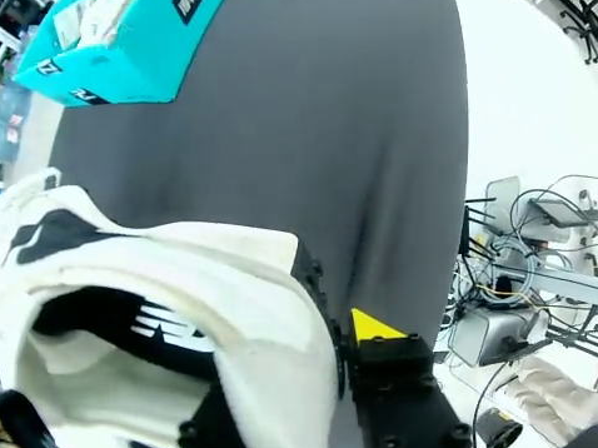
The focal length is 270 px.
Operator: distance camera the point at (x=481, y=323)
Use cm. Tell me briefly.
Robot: Along the camera's viewing axis, the point at (x=481, y=323) is 78 cm out.
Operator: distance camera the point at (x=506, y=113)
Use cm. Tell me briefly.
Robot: Along the camera's viewing axis, the point at (x=506, y=113) is 104 cm out.
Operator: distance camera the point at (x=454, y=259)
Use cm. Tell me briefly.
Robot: Along the camera's viewing axis, the point at (x=454, y=259) is 31 cm out.
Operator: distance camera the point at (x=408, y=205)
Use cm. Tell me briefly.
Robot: Along the camera's viewing axis, the point at (x=408, y=205) is 30 cm out.
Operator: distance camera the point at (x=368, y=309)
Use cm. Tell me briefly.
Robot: Along the camera's viewing axis, the point at (x=368, y=309) is 31 cm out.
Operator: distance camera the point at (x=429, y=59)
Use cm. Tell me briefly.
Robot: Along the camera's viewing axis, the point at (x=429, y=59) is 30 cm out.
